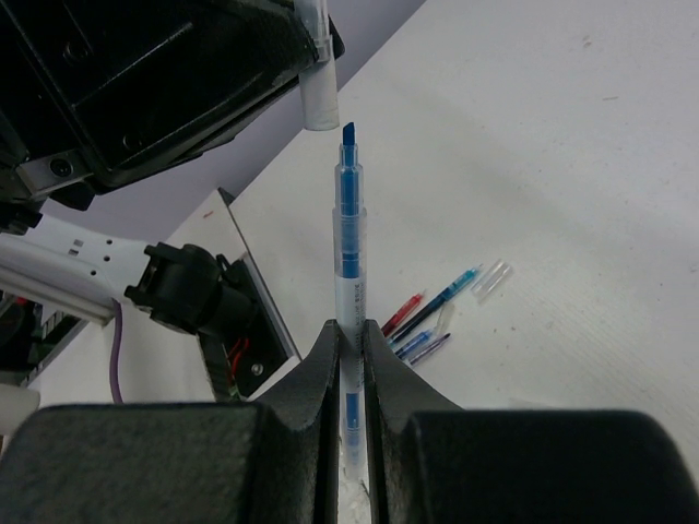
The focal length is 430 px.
The spot at column 594, row 360 is how far from the camera, in m?
Answer: 0.318 meters.
In this photo, does the spot at column 31, row 309 lie less than 3 meters from the point the shot was taken from? Write 1 for yes and 0 for no.
Answer: 1
does the camera sit more than 0.087 meters from the spot at column 102, row 180
Write 1 for yes and 0 for no.
Answer: 1
camera to the spot at column 279, row 149 distance pls
(Unit: m)
Answer: 0.746 meters.
Estimate the distance between the camera and the spot at column 132, row 157. (Unit: m)
Answer: 0.133 meters.
Depth-wise, the spot at column 614, row 432 or the spot at column 259, row 169: which comes first?
Answer: The spot at column 614, row 432.
how far apart the spot at column 102, row 180 and the spot at column 594, row 360
(Unit: m)
Answer: 0.330 meters.
